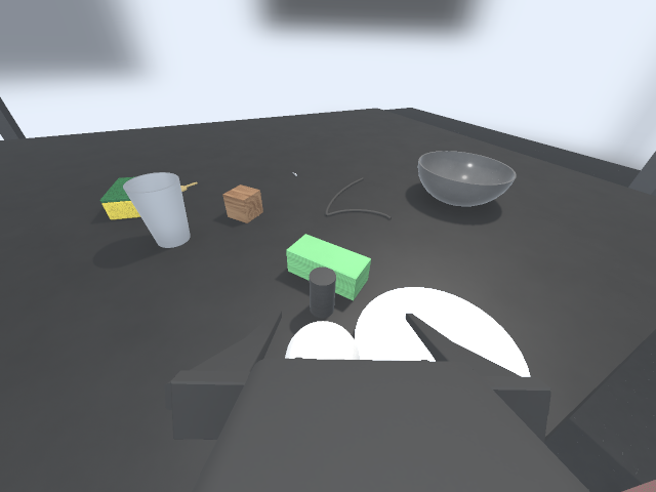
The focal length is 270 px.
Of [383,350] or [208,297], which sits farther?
[208,297]

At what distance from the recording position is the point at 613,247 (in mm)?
451

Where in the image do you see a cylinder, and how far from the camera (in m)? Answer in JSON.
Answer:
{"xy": [322, 291], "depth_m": 0.293}

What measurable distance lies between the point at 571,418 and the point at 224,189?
143.6 cm

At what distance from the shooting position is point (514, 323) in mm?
322

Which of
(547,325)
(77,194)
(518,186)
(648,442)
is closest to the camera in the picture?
(547,325)

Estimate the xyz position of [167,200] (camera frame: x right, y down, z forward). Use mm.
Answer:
(-220, -63, 372)

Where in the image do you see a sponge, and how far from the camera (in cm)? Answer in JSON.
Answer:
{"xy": [119, 202], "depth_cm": 46.0}

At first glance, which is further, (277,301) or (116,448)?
(277,301)

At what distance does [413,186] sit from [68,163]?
844mm

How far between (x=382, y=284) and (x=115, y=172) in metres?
0.671

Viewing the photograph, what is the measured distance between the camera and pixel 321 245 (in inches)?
14.46

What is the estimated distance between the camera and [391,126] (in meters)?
1.051

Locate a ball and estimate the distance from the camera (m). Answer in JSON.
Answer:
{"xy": [323, 342], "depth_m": 0.220}

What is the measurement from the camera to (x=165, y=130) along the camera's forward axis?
922 mm

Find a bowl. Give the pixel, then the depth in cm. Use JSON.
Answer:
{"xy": [464, 172], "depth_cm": 61.4}

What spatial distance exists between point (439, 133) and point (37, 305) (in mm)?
1111

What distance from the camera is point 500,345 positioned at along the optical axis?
284 millimetres

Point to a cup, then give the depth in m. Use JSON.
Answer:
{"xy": [160, 207], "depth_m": 0.371}

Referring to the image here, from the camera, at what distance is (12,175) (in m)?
0.607

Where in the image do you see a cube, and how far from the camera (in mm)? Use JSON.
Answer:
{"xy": [243, 203], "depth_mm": 455}

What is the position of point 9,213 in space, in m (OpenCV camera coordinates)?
(-0.566, -0.057, 0.483)

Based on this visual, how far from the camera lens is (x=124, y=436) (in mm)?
222
